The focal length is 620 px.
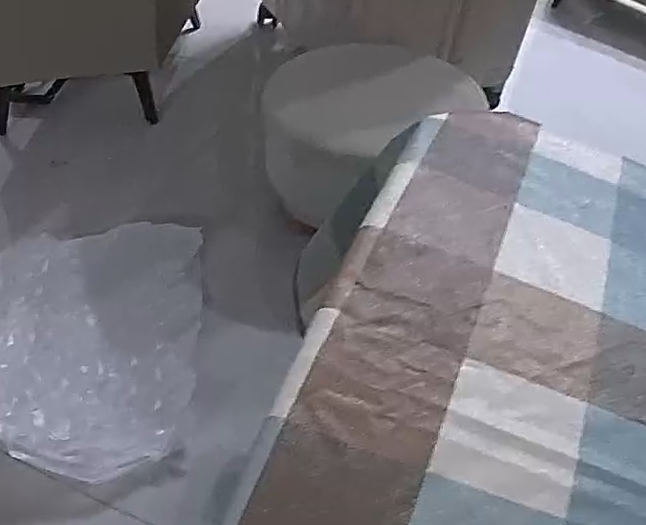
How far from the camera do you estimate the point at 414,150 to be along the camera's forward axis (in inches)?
15.26

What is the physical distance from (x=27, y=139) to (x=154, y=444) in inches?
25.28

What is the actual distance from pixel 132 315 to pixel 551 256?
51.3 cm

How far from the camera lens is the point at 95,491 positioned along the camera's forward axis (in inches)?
22.35

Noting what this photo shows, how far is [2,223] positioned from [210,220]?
321 millimetres

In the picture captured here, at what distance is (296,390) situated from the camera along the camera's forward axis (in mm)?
265

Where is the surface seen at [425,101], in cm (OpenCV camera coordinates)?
(11.6, -20.1, 73.8)

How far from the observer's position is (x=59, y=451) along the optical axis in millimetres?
557

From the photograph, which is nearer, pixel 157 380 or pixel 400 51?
pixel 157 380

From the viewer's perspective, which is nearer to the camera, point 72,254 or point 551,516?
point 551,516

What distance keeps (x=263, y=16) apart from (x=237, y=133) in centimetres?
41.5

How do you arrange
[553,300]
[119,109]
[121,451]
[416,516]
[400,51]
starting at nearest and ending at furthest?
[416,516] < [553,300] < [121,451] < [400,51] < [119,109]

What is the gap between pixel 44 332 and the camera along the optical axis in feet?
2.21

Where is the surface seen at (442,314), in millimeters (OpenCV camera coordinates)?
(58, 25, 299)

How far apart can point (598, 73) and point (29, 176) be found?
1160mm

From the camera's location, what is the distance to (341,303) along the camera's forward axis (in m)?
0.30

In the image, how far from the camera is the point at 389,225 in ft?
1.11

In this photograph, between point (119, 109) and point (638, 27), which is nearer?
point (119, 109)

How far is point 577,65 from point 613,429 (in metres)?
1.24

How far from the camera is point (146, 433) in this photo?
604mm

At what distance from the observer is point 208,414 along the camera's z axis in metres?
0.63

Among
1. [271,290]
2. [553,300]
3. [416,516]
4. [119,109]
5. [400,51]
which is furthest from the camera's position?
[119,109]

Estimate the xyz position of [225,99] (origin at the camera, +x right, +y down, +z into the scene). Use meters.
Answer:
(-0.171, -0.285, 1.036)
